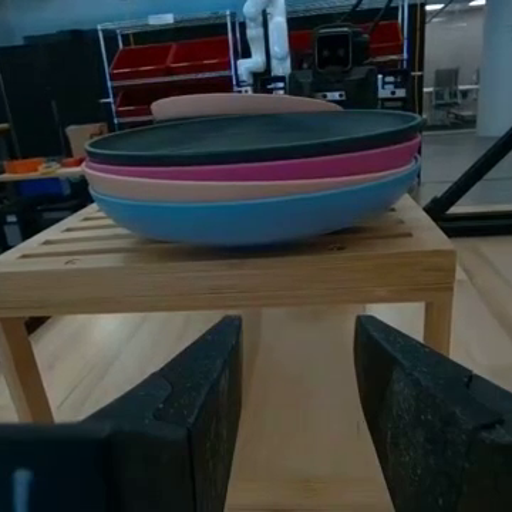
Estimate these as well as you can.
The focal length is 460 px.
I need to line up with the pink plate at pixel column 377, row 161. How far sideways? 4.0 cm to the right
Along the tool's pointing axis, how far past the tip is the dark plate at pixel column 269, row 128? 24.8 cm
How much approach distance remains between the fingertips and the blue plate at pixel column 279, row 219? 10.2 cm
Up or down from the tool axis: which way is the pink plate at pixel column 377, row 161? up
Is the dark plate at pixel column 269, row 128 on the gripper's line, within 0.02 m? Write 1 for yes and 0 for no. 0
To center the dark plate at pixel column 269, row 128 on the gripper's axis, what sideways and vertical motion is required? 0.8 cm to the left; 3.2 cm up
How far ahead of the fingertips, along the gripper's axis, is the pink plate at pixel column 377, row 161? 11.3 cm
